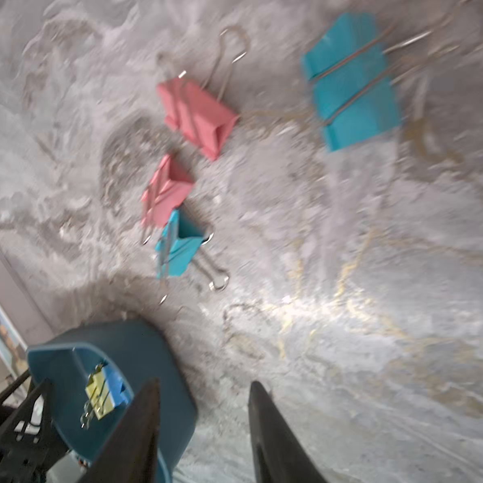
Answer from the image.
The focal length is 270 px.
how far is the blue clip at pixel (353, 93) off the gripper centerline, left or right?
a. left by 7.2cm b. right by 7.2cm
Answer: b. right by 7.2cm
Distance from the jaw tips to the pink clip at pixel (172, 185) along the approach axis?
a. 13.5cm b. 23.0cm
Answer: a. 13.5cm
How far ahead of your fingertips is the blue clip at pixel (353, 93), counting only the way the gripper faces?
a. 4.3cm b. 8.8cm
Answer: b. 8.8cm
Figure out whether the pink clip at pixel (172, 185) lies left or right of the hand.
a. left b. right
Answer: a. left
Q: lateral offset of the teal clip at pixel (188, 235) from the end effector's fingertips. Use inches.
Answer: Left by 0.6in.
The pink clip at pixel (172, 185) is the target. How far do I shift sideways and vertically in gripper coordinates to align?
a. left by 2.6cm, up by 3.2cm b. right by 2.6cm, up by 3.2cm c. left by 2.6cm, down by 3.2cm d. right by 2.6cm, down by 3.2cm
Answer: a. left by 2.6cm, up by 3.2cm
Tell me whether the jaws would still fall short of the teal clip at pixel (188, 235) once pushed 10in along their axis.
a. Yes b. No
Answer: b. No
